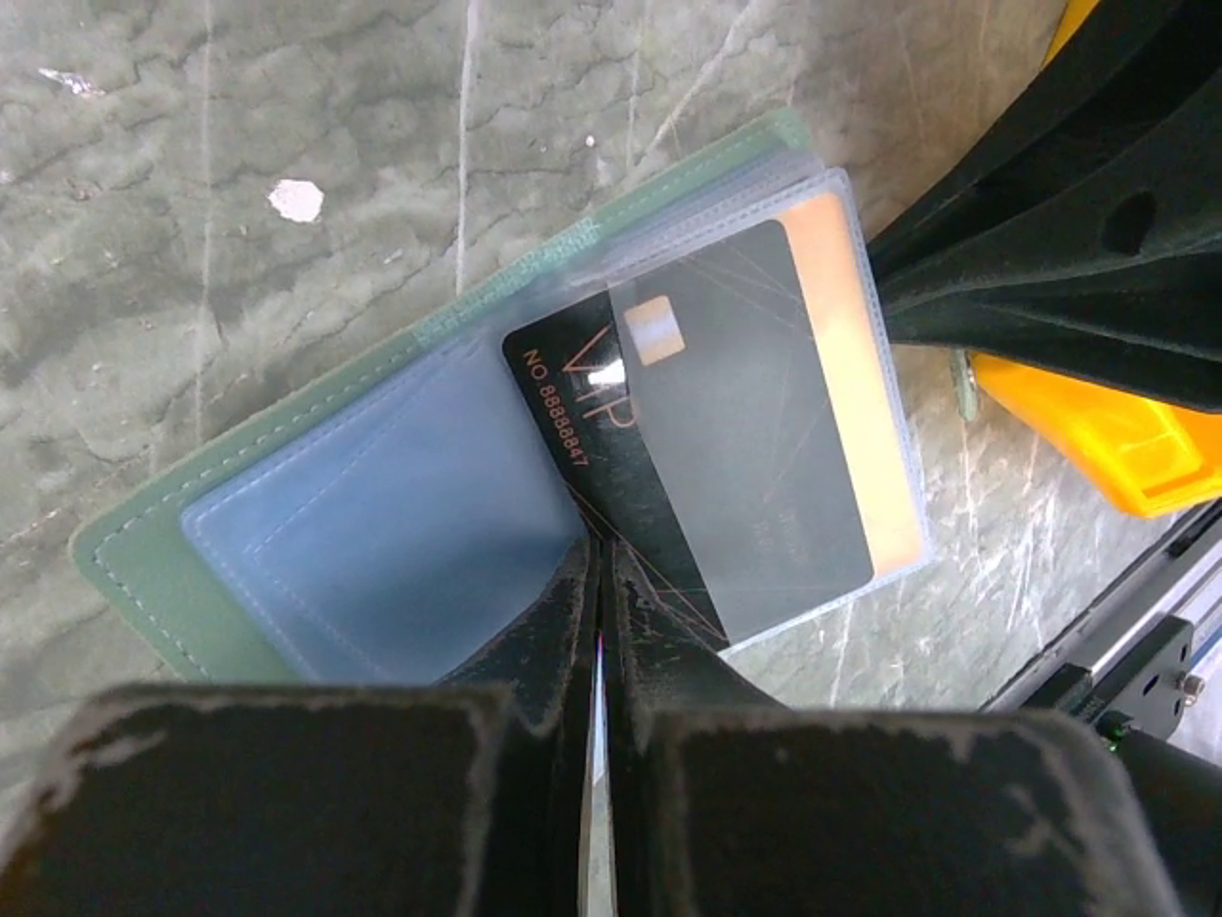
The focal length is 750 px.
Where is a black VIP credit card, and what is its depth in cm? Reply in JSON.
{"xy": [680, 405], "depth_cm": 14.2}
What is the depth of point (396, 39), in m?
0.118
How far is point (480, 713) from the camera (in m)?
0.033
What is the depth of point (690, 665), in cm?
8.5
